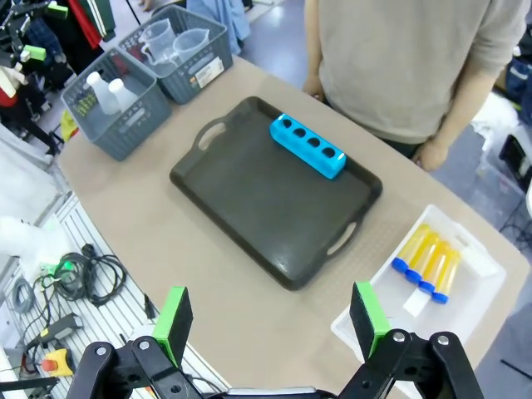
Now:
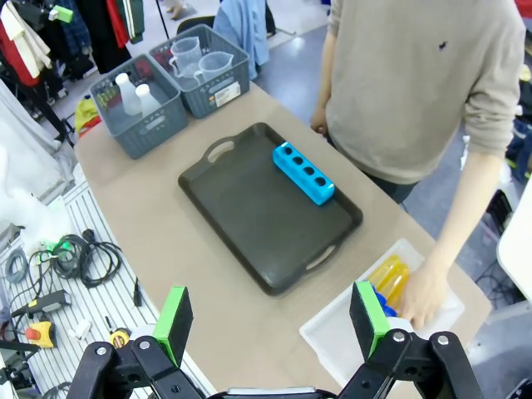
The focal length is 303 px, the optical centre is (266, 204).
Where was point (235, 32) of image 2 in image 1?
[210, 9]
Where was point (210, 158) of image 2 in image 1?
[201, 145]
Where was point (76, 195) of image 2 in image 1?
[69, 210]
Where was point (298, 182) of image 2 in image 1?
[304, 156]
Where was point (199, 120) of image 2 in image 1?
[184, 106]
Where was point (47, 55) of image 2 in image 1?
[20, 71]
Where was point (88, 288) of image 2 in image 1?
[97, 307]
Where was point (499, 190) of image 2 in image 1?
[510, 135]
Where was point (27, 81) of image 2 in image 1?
[5, 101]
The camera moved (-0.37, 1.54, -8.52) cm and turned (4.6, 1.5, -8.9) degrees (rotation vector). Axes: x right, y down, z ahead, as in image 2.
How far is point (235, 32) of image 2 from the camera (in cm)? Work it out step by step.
Match in image 1: (210, 9)
Lens distortion: too large to triangulate
Depth ≈ 171.9 cm
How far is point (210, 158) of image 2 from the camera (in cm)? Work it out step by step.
Match in image 1: (201, 145)
Lens distortion: small
With the camera's turn undone = (201, 145) rotated by (-4.6, -1.5, 8.9) degrees = (202, 160)
Disparity in x = 202 - 210 = -8 px, too small to triangulate
Depth ≈ 79.5 cm
